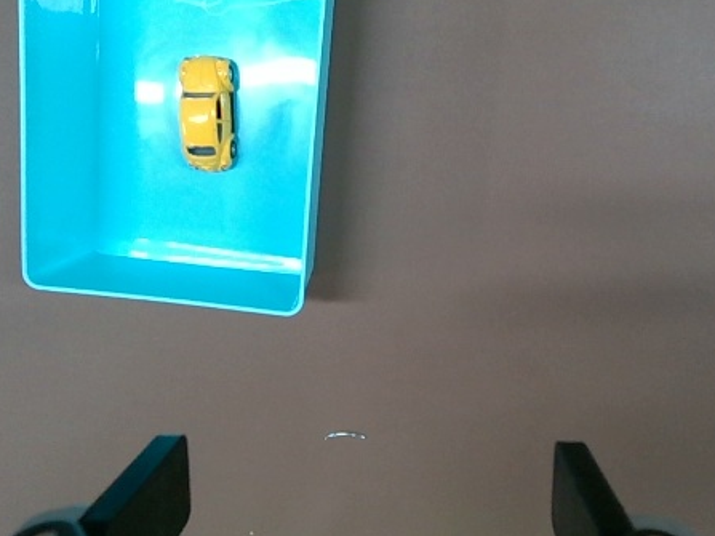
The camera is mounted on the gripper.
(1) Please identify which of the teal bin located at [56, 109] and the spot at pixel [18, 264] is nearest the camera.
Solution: teal bin located at [56, 109]
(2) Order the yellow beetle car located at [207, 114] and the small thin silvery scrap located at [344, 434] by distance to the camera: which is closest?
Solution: yellow beetle car
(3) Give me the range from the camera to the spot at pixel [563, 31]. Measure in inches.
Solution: 21.7
